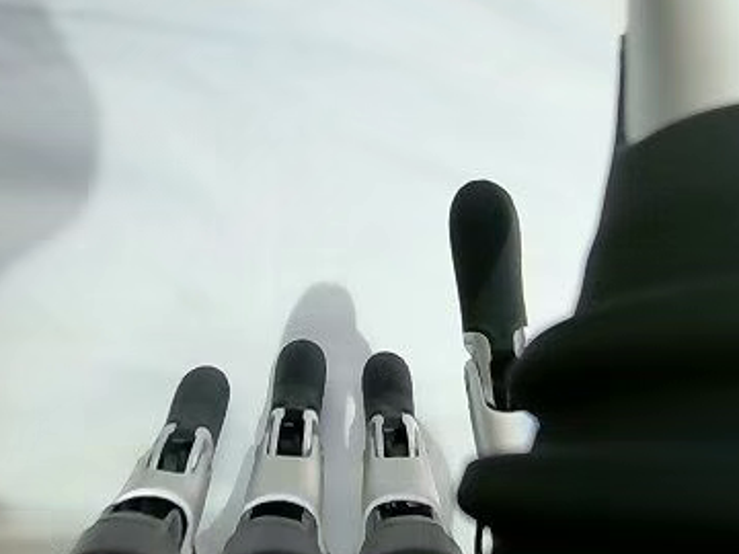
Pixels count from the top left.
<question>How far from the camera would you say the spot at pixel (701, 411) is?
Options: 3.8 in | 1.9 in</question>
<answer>1.9 in</answer>
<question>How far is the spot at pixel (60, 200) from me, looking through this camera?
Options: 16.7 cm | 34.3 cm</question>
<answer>16.7 cm</answer>
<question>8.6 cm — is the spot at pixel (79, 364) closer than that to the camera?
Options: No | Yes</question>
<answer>No</answer>
